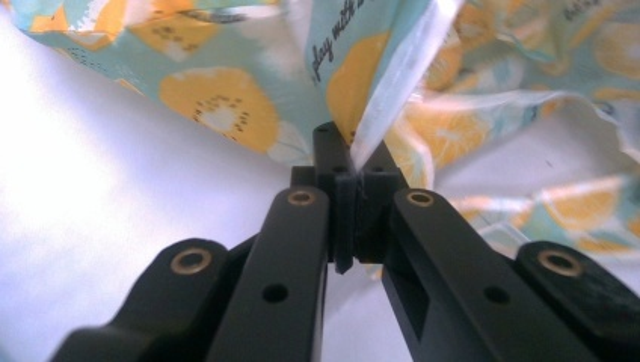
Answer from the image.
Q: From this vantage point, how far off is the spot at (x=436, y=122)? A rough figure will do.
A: 19cm
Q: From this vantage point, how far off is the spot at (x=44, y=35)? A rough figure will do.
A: 14cm
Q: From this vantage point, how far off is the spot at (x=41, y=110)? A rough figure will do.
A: 16cm
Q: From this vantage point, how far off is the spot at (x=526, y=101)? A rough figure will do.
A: 21cm
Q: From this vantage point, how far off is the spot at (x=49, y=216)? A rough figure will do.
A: 15cm
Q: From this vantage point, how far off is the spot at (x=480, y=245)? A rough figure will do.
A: 7cm
